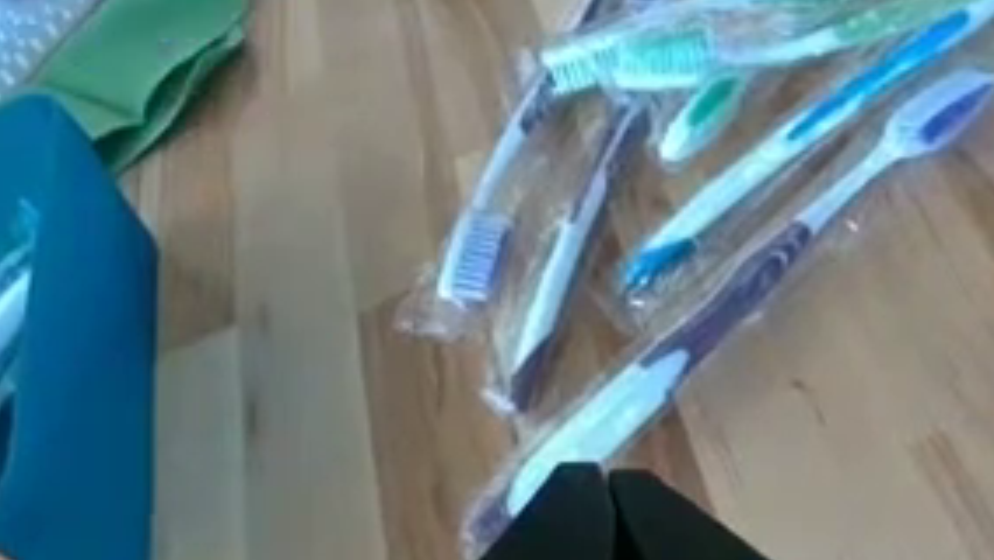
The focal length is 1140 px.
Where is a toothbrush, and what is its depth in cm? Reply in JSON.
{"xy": [638, 390], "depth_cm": 29.4}
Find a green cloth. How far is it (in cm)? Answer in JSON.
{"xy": [148, 47], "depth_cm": 50.3}
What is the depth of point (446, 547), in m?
0.30
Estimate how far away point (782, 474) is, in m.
0.28
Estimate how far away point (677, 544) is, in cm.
8.7
